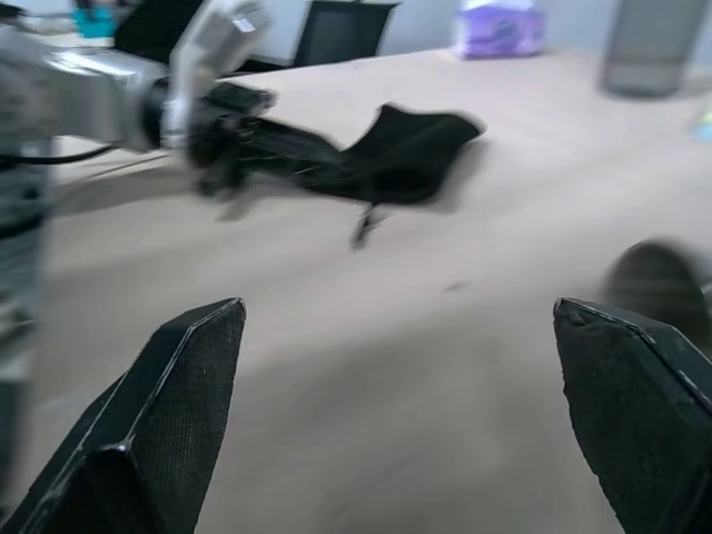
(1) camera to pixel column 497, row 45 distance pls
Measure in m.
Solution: 0.665m
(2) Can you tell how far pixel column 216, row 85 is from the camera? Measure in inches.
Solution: 11.7in
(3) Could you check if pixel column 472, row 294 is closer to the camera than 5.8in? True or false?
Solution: false
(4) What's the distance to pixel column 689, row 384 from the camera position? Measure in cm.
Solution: 6.2cm
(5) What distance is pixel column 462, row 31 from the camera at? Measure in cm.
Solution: 67.3cm
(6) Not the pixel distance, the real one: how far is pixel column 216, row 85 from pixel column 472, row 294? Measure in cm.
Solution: 22.3cm
